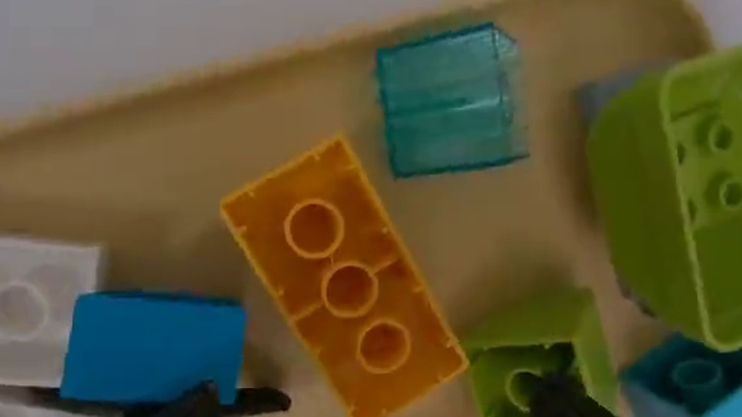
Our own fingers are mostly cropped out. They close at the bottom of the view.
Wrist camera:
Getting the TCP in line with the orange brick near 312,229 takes 15 millimetres to the left and 21 millimetres up.
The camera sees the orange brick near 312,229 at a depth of 113 millimetres.
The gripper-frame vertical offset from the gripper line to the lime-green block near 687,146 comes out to 30 millimetres up.
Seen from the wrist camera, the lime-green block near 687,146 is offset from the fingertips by 83 millimetres to the right.
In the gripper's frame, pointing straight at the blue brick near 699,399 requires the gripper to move down.
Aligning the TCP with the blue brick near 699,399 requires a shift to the right.
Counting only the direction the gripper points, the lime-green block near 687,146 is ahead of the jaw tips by 63 millimetres.
